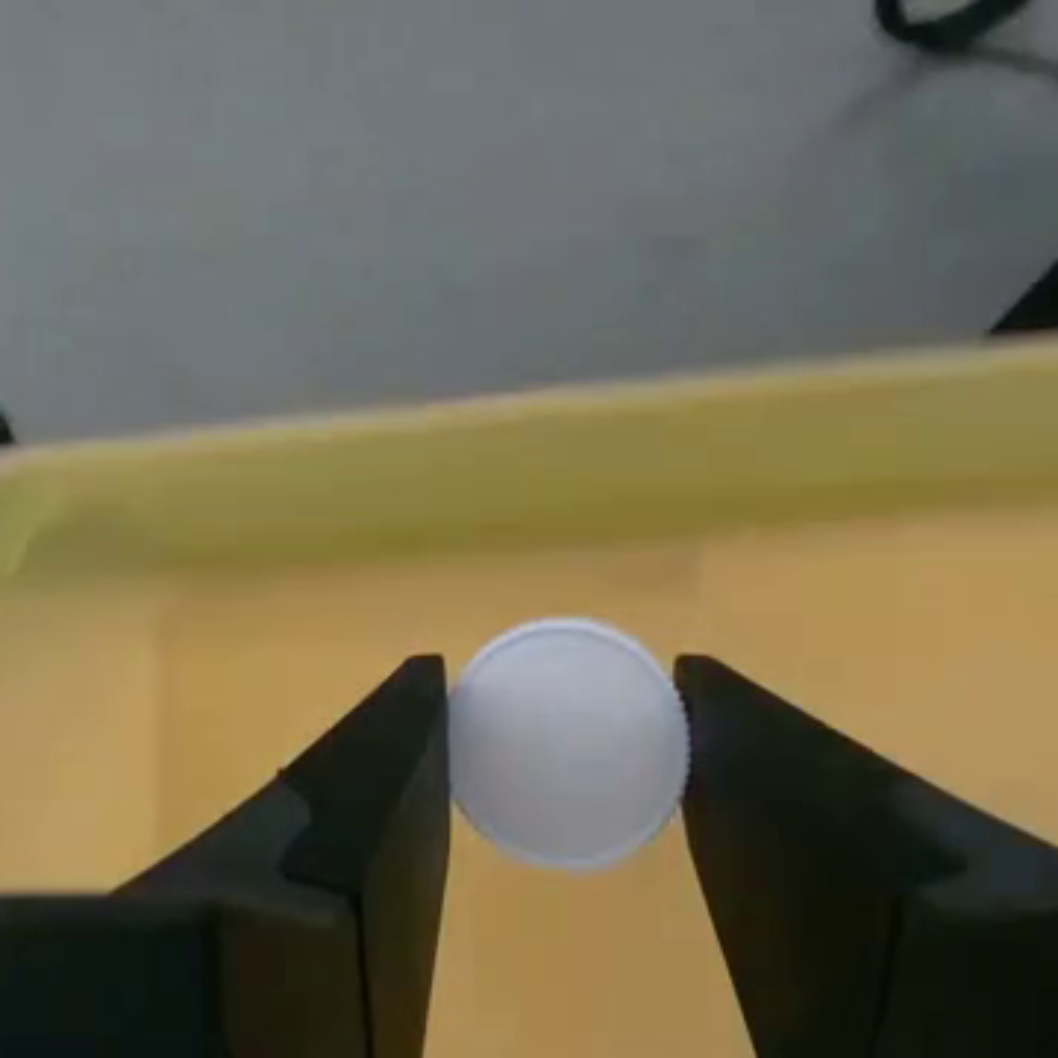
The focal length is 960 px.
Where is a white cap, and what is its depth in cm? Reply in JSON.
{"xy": [568, 724], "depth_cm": 9.7}
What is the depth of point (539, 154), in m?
1.139
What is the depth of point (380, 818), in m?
0.069
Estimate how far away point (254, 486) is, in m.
0.163
